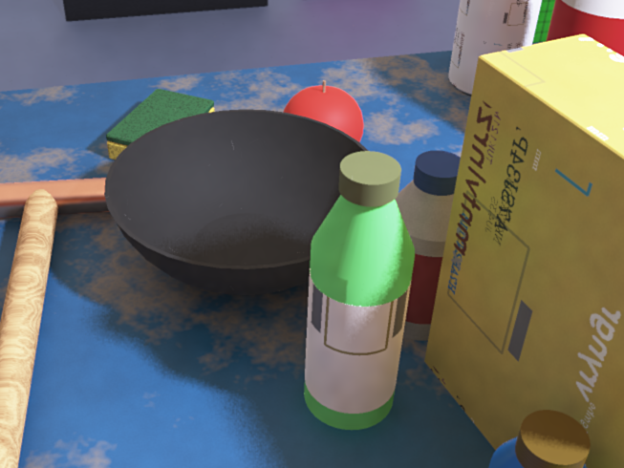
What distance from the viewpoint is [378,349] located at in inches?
17.56

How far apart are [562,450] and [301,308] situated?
9.48 inches

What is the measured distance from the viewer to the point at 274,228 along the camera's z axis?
0.628m

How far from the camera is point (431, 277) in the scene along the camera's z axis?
1.677 feet

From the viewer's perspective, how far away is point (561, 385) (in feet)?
1.326

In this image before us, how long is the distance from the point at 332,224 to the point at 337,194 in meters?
0.211

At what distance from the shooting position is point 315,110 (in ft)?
2.177

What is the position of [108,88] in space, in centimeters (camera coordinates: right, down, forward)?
(-20.1, -14.4, 80.3)

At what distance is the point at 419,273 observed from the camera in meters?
0.511

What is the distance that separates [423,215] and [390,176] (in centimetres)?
10.2

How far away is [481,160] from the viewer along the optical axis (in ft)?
1.371

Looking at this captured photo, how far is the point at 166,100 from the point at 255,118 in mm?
126

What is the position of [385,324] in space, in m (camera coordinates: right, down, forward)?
(0.039, 0.048, 0.436)

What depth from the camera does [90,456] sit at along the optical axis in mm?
462

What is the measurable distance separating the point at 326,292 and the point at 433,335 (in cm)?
11.2

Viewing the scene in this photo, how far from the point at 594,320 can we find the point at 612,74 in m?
0.115

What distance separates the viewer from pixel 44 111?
30.07 inches

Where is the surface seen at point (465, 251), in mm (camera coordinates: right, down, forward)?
(84, 10, 452)
